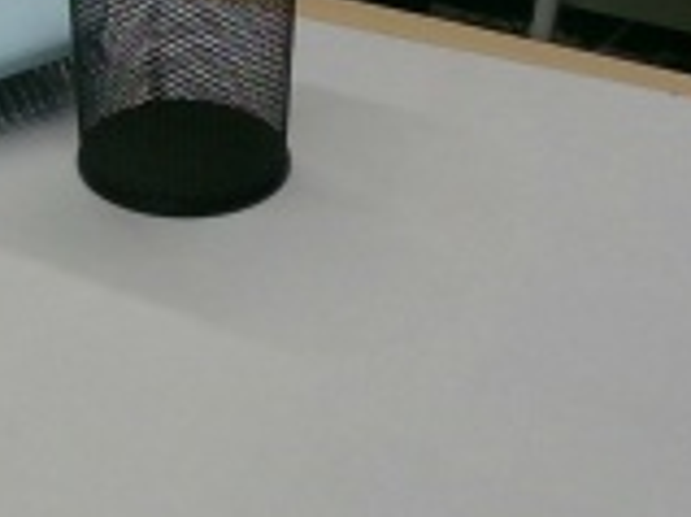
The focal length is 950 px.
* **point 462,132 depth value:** 413 mm
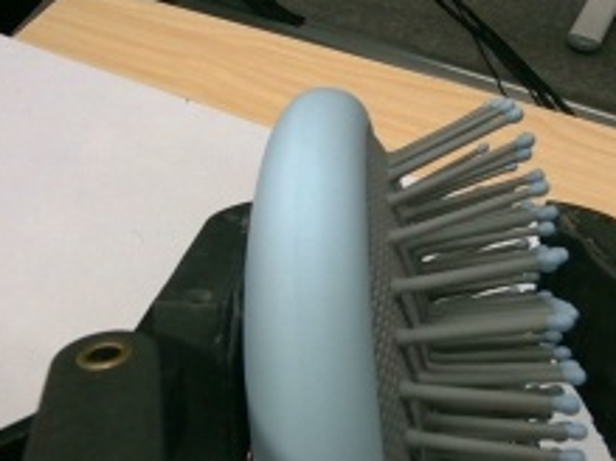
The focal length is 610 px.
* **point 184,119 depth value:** 399 mm
